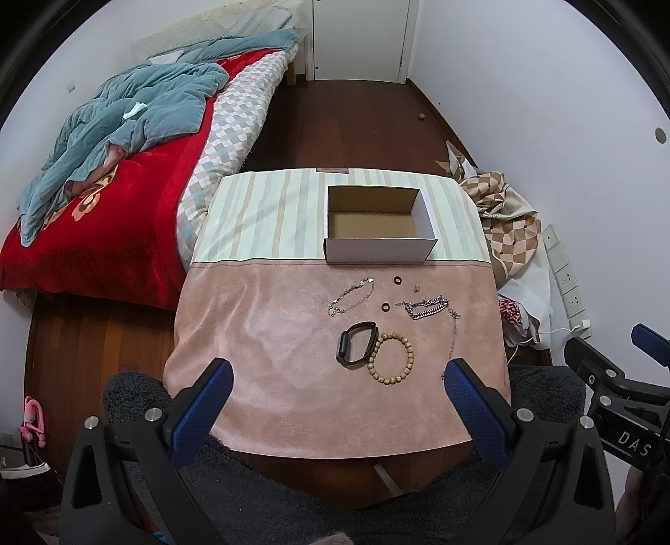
Input: Which object has the greater depth, point (340, 281) or point (369, 399)?
Output: Point (340, 281).
Input: Judging from the image, how far is point (155, 262) from point (287, 445) in mm?
Output: ~477 mm.
Input: Quick one: depth of point (287, 445) in mm?
Output: ~306 mm.
Input: Is point (421, 144) set back farther from the camera than point (131, 251)? Yes or no?
Output: Yes.
Input: Tell me the distance between point (131, 251) and point (421, 144). In mm, please.
Output: ~1554 mm.
Input: Using depth, how far is point (369, 399) from point (340, 281) in mm?
Output: ~193 mm.
Input: Is point (422, 400) in front of point (155, 262), as seen from the camera? Yes or no?
Output: Yes.
